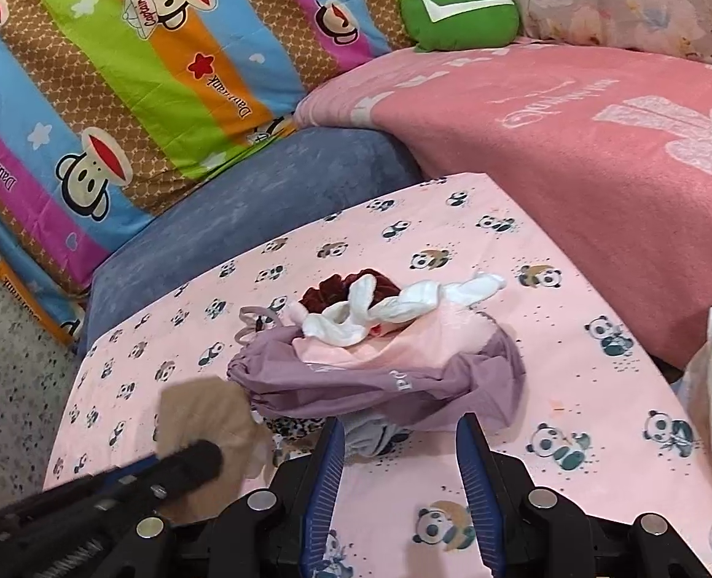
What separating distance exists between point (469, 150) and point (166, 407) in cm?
48.4

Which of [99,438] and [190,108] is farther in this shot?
[190,108]

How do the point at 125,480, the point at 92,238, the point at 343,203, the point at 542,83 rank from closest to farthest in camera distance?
the point at 125,480 → the point at 542,83 → the point at 343,203 → the point at 92,238

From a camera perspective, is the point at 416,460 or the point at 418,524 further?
the point at 416,460

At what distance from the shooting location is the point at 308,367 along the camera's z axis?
188 mm

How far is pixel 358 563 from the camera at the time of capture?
0.551ft

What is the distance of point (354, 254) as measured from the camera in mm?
381

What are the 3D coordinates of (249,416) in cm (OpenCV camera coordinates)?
(-5.0, 5.7, 16.2)

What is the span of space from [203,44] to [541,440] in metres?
0.977

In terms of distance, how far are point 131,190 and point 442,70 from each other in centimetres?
75.9

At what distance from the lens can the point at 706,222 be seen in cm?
22.5

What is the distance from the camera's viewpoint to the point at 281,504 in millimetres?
74

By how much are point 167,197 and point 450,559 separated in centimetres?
95.4

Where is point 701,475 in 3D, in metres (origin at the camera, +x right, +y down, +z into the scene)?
(0.181, 0.093, 0.119)

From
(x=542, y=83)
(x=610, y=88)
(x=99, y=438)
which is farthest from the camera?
(x=542, y=83)

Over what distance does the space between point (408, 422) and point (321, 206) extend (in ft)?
1.786

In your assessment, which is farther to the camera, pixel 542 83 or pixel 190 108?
pixel 190 108

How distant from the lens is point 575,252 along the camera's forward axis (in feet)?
1.340

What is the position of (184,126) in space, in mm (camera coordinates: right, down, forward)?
(-416, -396, 793)

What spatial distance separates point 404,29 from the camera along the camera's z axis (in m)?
0.974

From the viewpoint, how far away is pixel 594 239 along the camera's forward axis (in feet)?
1.206

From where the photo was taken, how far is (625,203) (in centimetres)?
30.5

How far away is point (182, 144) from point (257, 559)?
95.1 cm
